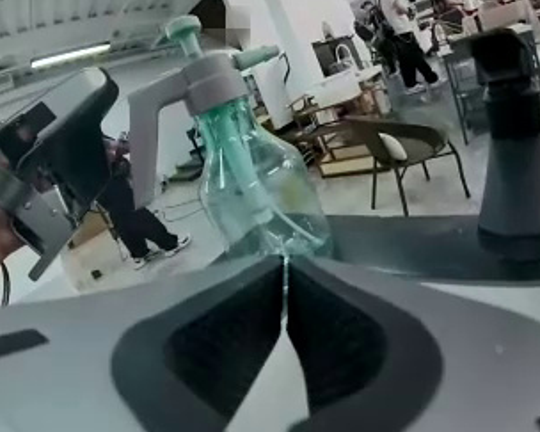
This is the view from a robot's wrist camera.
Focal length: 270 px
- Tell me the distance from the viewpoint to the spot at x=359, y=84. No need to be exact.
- Close to 2.0 m.
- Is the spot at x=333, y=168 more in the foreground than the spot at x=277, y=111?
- Yes.
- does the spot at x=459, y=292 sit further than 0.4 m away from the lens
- No.
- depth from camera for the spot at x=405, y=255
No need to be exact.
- 0.3 m from the camera.
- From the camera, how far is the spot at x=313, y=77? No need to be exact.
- Its depth is about 2.6 m.
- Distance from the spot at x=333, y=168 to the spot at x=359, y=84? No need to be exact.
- ~0.8 m
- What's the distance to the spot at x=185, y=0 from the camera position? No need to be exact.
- The camera is 3.0 m from the spot at x=185, y=0.
